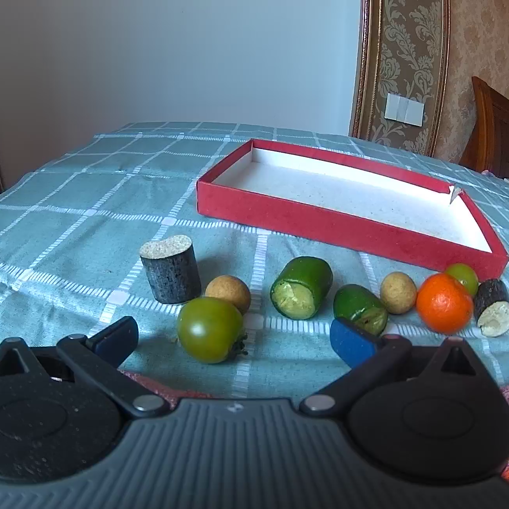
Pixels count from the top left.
### Would a person carrying the big green tomato at pixel (209, 322) over to the shallow red box at pixel (352, 202) have to move it toward the right or the left side of the photo?
Right

### Depth from the camera, the big green tomato at pixel (209, 322) as reference: is the shallow red box at pixel (352, 202) farther or closer?
Farther

### Which is it in the photo: is the big green tomato at pixel (209, 322) to the left or to the right of the tan fruit at pixel (398, 290)?
Left

### Is the tan fruit at pixel (398, 290) a place that the shallow red box at pixel (352, 202) reaches by moving closer to the camera or farther from the camera?
Closer

